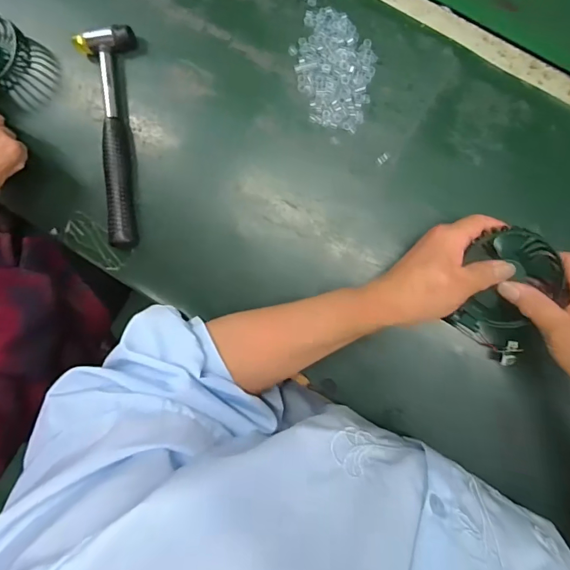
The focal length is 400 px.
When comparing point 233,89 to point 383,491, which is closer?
point 383,491

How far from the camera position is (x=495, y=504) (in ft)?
1.03

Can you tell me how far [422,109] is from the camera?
1.305 ft

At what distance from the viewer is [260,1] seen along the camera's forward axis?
424mm

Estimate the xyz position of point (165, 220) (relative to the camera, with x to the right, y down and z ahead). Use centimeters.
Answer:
(-12.2, -7.4, 44.6)

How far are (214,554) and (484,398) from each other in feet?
0.99

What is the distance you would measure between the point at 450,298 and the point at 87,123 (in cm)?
43.4

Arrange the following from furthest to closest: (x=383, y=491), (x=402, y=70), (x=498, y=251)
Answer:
(x=402, y=70) → (x=498, y=251) → (x=383, y=491)

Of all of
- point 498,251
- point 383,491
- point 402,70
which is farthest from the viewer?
point 402,70

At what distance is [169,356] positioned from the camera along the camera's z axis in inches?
14.14

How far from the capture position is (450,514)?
11.21 inches

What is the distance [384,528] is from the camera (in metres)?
0.26

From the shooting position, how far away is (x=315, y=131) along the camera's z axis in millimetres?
414

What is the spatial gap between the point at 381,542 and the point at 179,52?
0.48 m

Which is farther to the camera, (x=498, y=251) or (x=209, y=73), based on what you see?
(x=209, y=73)

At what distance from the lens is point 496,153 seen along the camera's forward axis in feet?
1.27

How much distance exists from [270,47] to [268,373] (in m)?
0.35

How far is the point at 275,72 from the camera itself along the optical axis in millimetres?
423

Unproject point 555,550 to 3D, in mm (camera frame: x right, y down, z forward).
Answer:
(198, 189, 298)

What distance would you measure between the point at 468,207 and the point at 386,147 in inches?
4.35

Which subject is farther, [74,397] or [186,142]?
[186,142]

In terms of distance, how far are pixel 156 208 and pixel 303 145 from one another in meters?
0.17

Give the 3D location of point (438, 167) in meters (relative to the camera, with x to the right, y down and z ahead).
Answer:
(0.167, -0.129, 0.397)
